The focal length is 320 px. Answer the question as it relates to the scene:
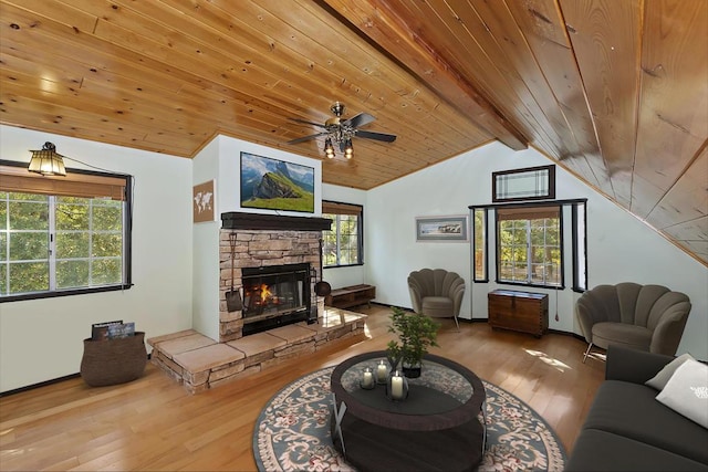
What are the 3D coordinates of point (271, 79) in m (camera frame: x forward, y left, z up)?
(2.86, 0.73, 1.39)

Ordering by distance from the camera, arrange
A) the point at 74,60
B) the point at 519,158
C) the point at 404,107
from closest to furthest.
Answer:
the point at 74,60, the point at 404,107, the point at 519,158

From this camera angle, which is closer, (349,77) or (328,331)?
(349,77)

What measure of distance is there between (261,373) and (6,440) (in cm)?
196

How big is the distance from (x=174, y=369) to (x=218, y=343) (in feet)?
1.66

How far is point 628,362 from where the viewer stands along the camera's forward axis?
2453mm

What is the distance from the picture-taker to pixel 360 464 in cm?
213

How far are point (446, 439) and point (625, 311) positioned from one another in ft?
10.3

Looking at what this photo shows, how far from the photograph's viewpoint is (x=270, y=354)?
146 inches

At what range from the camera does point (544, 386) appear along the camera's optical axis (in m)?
3.22

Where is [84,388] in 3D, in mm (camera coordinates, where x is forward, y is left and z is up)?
(3246, 2693, -1526)

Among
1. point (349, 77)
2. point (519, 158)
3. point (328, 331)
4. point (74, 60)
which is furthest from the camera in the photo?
point (519, 158)

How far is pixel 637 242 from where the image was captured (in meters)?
4.17

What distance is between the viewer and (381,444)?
2.32 meters

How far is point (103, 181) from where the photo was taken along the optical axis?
3.58m

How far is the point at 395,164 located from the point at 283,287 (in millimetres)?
2861

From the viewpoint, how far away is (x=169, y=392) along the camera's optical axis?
10.3 ft

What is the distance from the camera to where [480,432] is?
8.04 ft

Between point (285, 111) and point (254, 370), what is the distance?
282 cm

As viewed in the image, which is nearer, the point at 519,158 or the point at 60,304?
the point at 60,304

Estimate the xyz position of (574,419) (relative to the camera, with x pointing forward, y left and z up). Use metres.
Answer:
(2.65, -1.80, -1.50)

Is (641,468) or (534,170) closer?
(641,468)

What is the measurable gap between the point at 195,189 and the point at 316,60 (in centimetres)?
247
